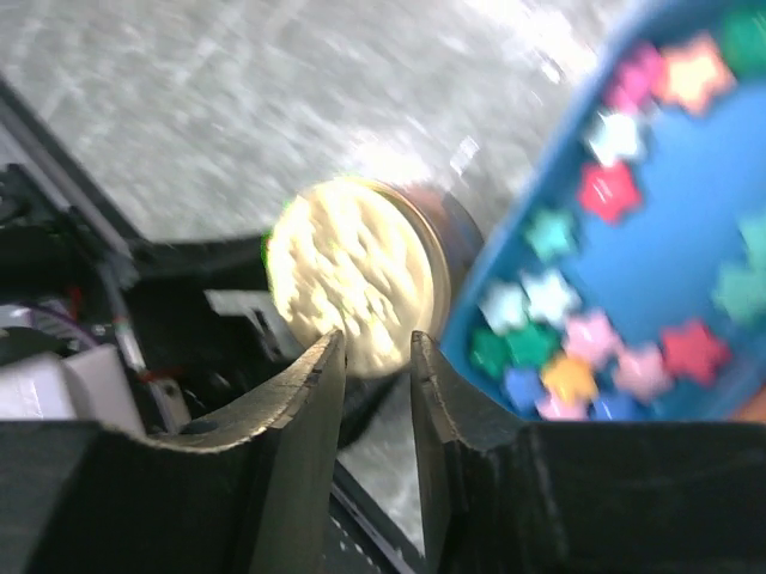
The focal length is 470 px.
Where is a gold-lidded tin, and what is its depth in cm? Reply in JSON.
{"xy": [429, 236], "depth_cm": 18.1}
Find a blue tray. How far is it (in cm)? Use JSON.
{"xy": [648, 269], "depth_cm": 19.8}
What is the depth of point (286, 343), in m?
0.31
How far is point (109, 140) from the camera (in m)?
0.36
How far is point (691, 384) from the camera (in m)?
0.19
